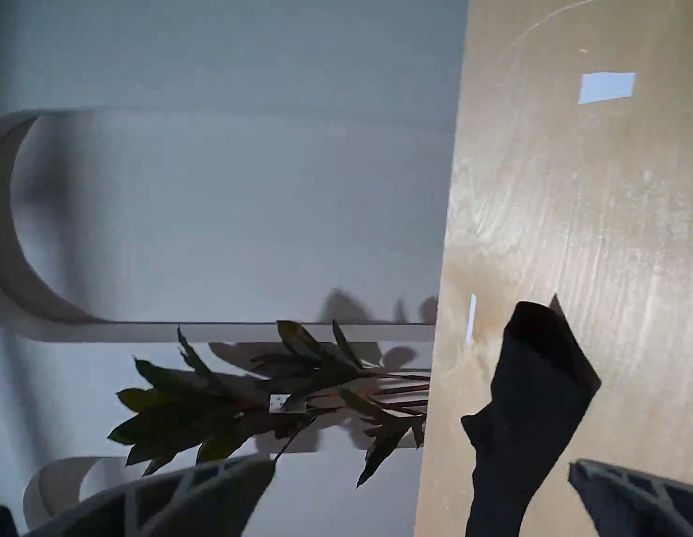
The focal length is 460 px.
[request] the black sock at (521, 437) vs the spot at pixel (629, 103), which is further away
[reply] the black sock at (521, 437)
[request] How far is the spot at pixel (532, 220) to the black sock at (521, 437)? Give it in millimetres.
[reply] 136 mm
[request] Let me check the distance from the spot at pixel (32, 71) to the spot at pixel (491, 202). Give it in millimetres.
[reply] 1689 mm
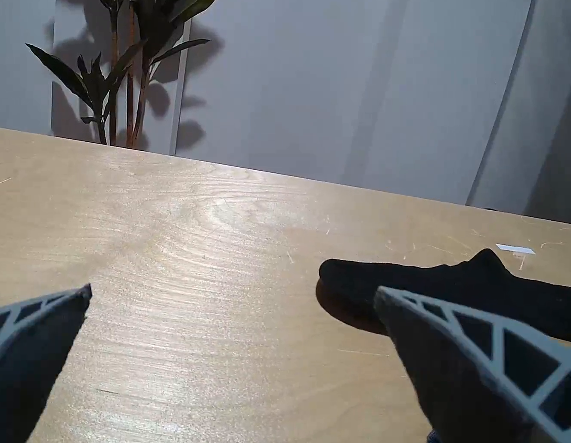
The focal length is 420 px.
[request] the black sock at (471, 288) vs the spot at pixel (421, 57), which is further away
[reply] the spot at pixel (421, 57)
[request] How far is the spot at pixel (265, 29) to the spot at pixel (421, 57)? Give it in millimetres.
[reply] 632 mm
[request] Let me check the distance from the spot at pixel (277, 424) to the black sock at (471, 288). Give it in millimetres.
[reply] 202 mm
